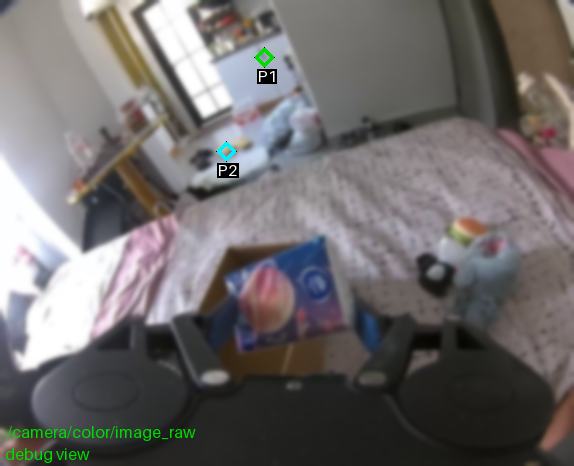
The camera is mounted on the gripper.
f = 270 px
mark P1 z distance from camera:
2.04 meters.
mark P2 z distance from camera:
2.00 meters.
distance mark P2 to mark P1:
1.00 meters.
